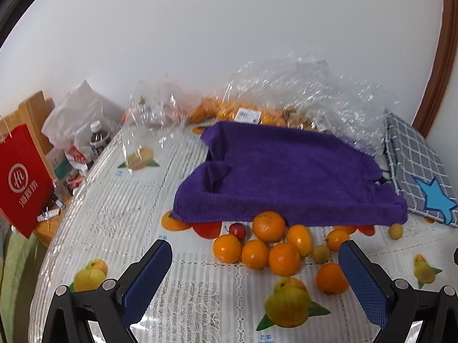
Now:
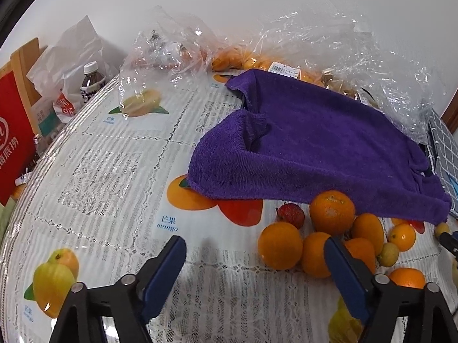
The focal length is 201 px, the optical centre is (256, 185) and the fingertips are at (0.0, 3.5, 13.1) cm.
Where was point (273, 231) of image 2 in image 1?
[221, 241]
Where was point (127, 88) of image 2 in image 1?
[128, 148]
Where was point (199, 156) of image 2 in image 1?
[178, 197]
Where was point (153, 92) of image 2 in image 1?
[147, 149]
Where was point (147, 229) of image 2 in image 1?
[150, 244]
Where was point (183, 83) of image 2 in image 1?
[169, 139]
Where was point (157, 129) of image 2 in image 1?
[153, 179]
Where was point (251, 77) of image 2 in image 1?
[217, 130]
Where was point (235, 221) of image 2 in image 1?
[203, 236]
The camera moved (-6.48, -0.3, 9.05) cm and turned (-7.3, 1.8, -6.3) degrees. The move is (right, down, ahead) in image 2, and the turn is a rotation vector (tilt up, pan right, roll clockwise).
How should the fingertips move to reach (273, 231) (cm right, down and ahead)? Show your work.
Match in image 1: (221, 241)
Lens distortion: small
Without the rotation = (221, 241) rotated by (7.3, -1.8, 6.3) degrees = (211, 210)
Shift in x = 211 - 273 = -62 px
Pixels from centre = 211 - 256 = -45 px
Depth = (focal length × move right - pixels from centre × move ahead) / shift = (201 × (-6.48) - (-45) × 9.05) / (-62) = (-1302.48 - (-407.25)) / (-62) = -895.23 / (-62) = 14.4 cm
Right of the camera = (x - centre x) × depth / focal length = (273 - 256) × 14.4 / 201 = 1.2 cm
Down from the camera = (y - centre y) × depth / focal length = (231 - 185) × 14.4 / 201 = 3.3 cm
Offset = (right, down, depth) - fingertips = (1.2, 3.3, 14.4) - (0.0, 3.5, 13.1) = (1.2, -0.2, 1.3) cm
Between the fingers? maybe
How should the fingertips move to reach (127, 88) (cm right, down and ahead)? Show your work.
Match in image 1: (128, 148)
Lens distortion: too large to triangulate
Depth by eye ≈ 20.1 cm
Right of the camera ≈ -17.1 cm
Down from the camera ≈ -12.8 cm
Offset = (right, down, depth) - fingertips = (-17.1, -12.8, 20.1) - (0.0, 3.5, 13.1) = (-17.1, -16.3, 7.0) cm
Between the fingers? no
